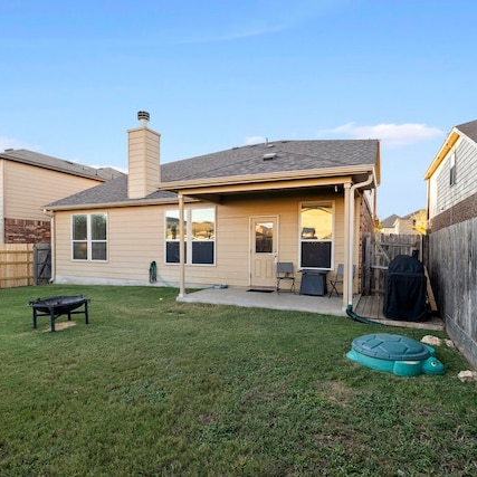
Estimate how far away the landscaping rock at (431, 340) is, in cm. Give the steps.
Edge pixels: (422, 337), (442, 343)
Real span ≈ 31.3 cm
Span in the image = √((442 - 422)² + (343 - 337)²) = 21 px
Focal length ≈ 330 px
Depth = focal length × real span / span in the image = 330 × 31.3 / 21 = 491.9 cm
